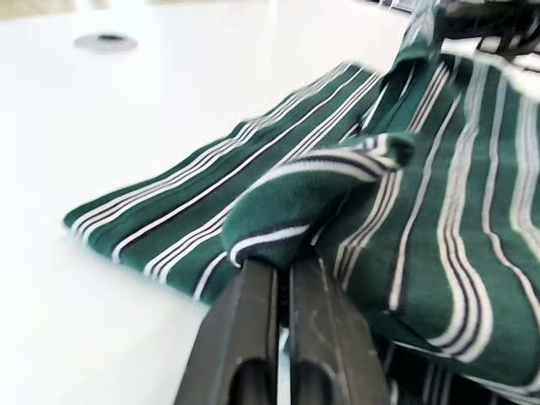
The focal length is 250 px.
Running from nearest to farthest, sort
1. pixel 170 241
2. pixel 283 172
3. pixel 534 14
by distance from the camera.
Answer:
pixel 283 172 < pixel 170 241 < pixel 534 14

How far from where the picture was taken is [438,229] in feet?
0.330

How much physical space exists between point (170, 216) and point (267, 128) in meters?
0.104

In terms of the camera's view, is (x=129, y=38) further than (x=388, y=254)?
Yes

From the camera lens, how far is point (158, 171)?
0.497ft

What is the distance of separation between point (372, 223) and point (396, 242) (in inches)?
0.63

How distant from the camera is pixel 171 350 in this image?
0.096 m

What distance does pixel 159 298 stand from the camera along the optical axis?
0.108m

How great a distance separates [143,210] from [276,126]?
103 millimetres

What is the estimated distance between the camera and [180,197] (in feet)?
0.355

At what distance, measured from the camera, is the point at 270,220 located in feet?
0.217

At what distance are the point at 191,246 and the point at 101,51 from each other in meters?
0.282

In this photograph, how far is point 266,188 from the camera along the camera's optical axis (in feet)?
0.221

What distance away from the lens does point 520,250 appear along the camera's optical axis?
0.099 m

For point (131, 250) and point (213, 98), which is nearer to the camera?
point (131, 250)

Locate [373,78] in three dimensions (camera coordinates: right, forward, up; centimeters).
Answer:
(10.8, 28.7, 16.0)

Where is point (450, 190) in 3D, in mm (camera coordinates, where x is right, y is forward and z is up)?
(83, 123, 15)

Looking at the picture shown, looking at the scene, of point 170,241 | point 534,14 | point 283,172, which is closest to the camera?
point 283,172

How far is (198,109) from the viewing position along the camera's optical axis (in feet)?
0.674

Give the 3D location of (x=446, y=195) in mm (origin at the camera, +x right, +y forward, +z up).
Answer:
(79, 119, 12)

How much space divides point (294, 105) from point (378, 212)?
15.6 centimetres

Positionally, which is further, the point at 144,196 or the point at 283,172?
the point at 144,196

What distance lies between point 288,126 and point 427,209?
0.107m
